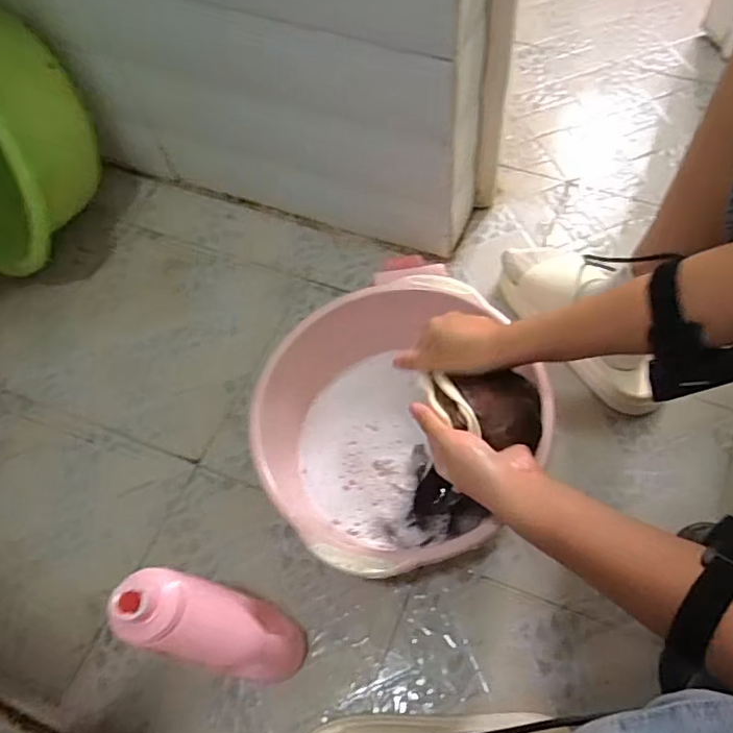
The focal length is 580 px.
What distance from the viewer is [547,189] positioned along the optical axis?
91.7 cm

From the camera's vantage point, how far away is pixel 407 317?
70.8cm

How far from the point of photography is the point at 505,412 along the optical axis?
0.469m

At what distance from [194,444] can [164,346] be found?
0.523 ft

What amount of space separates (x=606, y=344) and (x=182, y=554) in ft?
1.720

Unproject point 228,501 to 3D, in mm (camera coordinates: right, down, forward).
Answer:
(-160, 165, 713)

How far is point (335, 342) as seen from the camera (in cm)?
69.8

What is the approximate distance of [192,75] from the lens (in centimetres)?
76.6

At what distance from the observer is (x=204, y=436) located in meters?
0.763

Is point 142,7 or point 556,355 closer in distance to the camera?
point 556,355

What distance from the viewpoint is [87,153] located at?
2.748 feet

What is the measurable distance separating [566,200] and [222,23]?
0.530m

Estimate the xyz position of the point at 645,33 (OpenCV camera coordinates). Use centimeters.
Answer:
(55.3, -64.3, 114.0)

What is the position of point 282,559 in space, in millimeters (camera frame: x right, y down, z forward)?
(-92, 224, 667)

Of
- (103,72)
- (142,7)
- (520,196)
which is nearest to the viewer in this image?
(142,7)

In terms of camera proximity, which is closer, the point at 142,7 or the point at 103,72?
the point at 142,7

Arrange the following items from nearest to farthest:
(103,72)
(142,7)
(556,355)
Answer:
(556,355) < (142,7) < (103,72)

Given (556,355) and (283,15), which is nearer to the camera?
(556,355)

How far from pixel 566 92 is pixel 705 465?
725mm

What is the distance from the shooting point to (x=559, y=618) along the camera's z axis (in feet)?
1.928

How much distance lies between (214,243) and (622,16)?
0.935 metres

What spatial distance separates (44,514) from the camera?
740mm

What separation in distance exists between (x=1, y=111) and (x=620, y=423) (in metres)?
0.820
